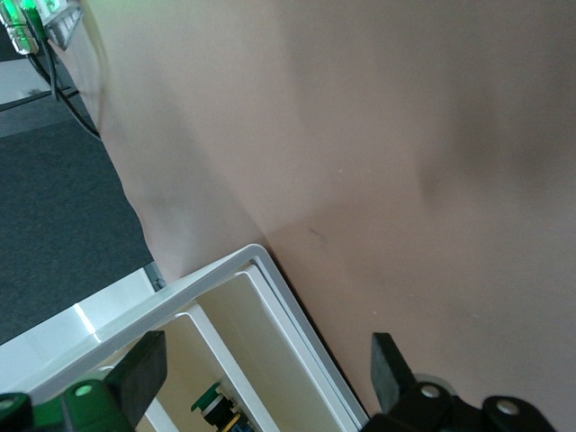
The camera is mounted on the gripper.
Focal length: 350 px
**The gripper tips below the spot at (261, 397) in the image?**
No.

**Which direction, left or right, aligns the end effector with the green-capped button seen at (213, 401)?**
Left.

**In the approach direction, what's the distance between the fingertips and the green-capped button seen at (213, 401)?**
About 20.2 cm.

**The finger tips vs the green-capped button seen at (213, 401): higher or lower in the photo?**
Higher.

